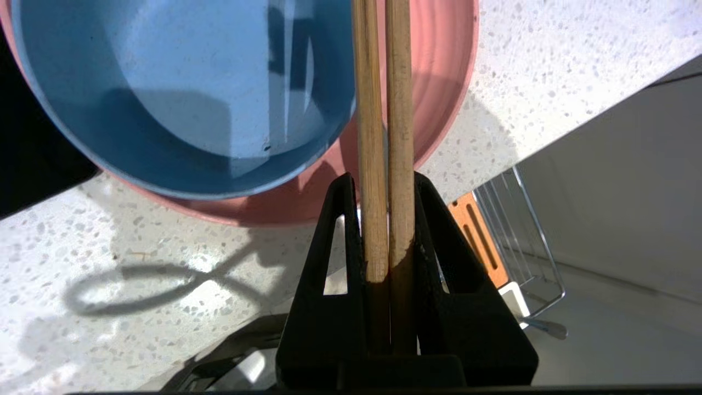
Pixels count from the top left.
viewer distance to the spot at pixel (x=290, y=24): 6.7 inches
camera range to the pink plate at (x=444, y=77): 7.4 inches
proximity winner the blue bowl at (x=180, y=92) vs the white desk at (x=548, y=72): The blue bowl
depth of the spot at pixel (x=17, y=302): 6.7 inches
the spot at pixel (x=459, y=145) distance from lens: 8.4 inches
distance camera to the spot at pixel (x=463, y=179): 8.3 inches
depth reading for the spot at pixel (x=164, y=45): 6.4 inches
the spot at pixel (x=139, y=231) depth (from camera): 7.1 inches
